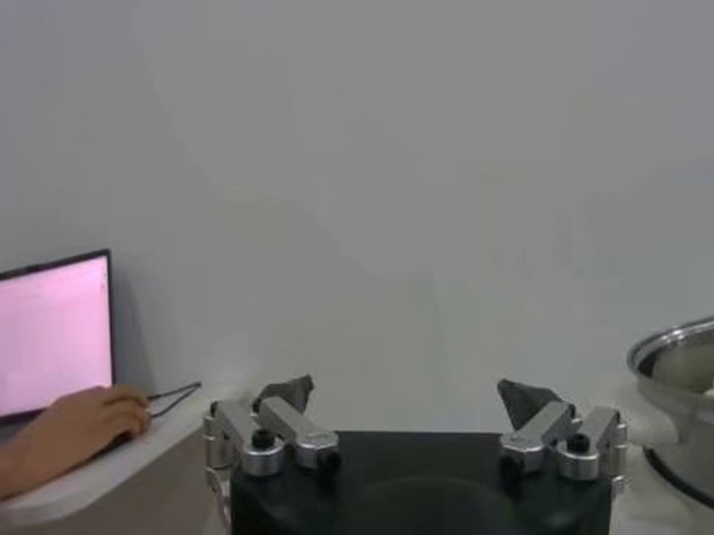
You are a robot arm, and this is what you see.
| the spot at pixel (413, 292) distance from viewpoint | 673 mm |
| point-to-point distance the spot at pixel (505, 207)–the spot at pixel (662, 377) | 298 mm |
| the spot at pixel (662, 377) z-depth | 407 mm |
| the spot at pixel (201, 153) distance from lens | 732 mm |
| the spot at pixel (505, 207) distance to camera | 633 mm |
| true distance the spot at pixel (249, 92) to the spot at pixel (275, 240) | 218 mm |
